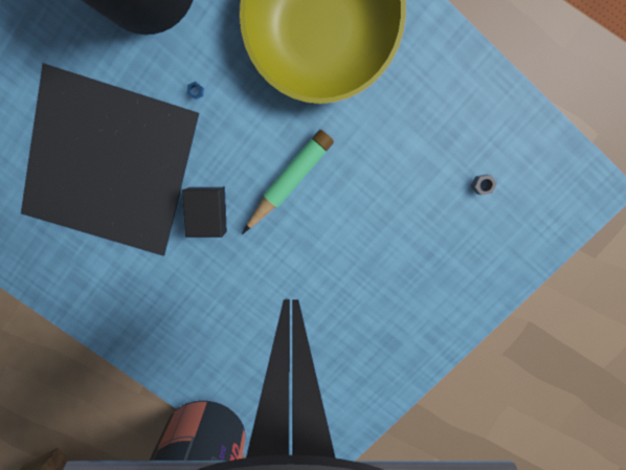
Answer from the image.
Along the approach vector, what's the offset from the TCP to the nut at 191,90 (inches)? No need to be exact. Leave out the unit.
5
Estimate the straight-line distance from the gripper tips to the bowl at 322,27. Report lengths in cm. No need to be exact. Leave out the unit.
17
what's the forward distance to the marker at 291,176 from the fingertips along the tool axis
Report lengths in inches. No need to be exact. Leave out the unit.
4
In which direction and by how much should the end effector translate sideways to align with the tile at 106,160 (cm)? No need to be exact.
left by 13
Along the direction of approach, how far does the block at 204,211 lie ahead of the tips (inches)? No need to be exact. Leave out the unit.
4
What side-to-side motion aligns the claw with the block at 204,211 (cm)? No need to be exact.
left by 6
